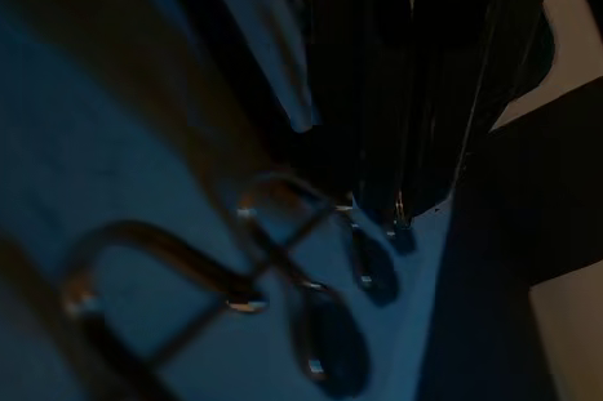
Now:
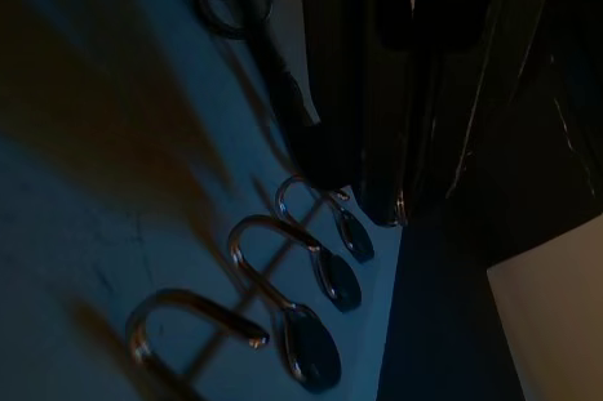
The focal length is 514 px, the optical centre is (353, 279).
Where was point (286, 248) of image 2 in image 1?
[313, 222]
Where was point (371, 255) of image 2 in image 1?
[413, 249]
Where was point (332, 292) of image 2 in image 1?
[365, 279]
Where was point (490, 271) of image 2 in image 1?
[533, 291]
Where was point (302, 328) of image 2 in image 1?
[324, 314]
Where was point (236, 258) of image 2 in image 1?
[244, 214]
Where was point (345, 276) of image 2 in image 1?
[381, 264]
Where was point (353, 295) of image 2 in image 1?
[390, 287]
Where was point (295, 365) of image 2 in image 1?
[311, 361]
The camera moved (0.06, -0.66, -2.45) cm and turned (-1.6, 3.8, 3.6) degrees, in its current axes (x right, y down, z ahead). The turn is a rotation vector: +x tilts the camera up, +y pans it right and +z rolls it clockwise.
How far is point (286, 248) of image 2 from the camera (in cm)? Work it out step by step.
In image 1: (313, 222)
Lens distortion: small
With the camera's turn undone = (313, 222) rotated by (1.6, -3.8, -3.6) degrees = (274, 211)
Parallax in y = 211 - 248 = -37 px
Pixels from centre = 211 - 279 = -68 px
Depth = (focal length × move down - pixels from centre × move ahead) / parallax = (514 × (-0.66) - (-68) × (-2.45)) / (-37) = (-339.24 - 166.6) / (-37) = -505.84 / (-37) = 13.7 cm
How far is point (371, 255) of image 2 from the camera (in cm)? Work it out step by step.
In image 1: (413, 249)
Lens distortion: small
With the camera's turn undone = (413, 249) rotated by (1.6, -3.8, -3.6) degrees = (376, 232)
Parallax in y = 232 - 255 = -23 px
Pixels from centre = 232 - 279 = -47 px
Depth = (focal length × move down - pixels from centre × move ahead) / parallax = (514 × (-0.66) - (-47) × (-2.45)) / (-23) = (-339.24 - 115.15) / (-23) = -454.39 / (-23) = 19.8 cm
